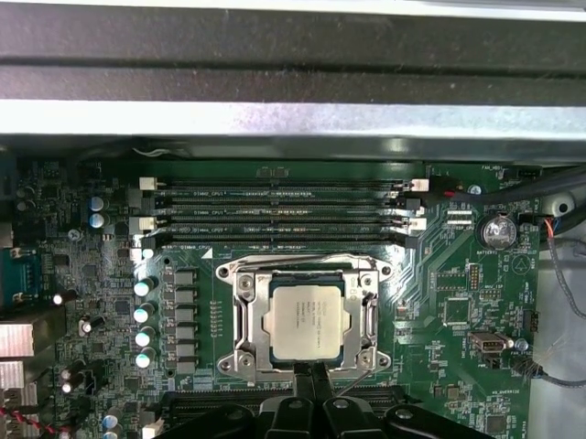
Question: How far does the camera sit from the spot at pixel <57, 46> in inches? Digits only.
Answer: 2.1

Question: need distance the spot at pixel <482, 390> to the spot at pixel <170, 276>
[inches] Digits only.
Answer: 8.0

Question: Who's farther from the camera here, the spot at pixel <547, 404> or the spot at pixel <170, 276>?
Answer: spot at pixel <547, 404>

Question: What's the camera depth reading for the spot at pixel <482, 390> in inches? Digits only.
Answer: 8.8

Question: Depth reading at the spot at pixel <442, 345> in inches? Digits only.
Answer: 8.6

